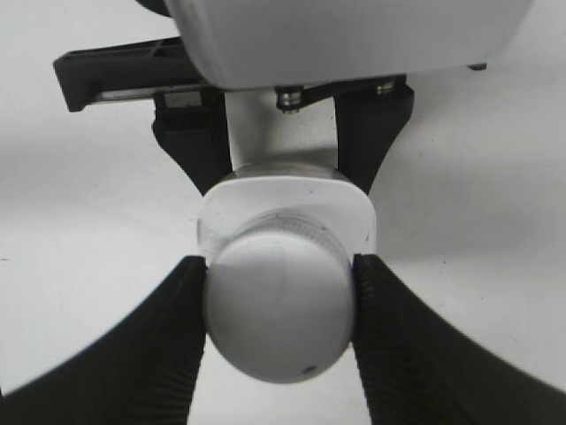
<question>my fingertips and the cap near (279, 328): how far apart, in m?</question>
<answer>Roughly 0.025 m</answer>
